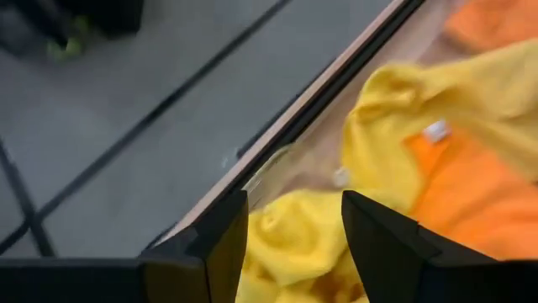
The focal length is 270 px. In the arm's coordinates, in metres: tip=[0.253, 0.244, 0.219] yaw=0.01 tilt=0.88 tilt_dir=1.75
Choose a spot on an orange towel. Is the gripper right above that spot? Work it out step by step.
Orange towel: pixel (492, 23)
Going straight down, the gripper lands at: (317, 256)
Error right in the picture ~ 0.243 m
Error up in the picture ~ 0.280 m
Picture right, in the arm's axes = (cos(yaw), sin(yaw)) = (cos(0.01), sin(0.01)) = (1.000, 0.010)
Picture up, in the arm's axes = (-sin(yaw), cos(yaw)) = (-0.010, 1.000)
Move = error right * picture right + error up * picture up = 0.243 * (1.000, 0.010) + 0.280 * (-0.010, 1.000) = (0.240, 0.282) m
Target = tip + move = (0.253, 0.244) + (0.240, 0.282) = (0.493, 0.526) m
Length of the move = sqrt(0.240**2 + 0.282**2) = 0.370 m
Lined up (within 0.02 m)? 0.370 >= 0.02, so no
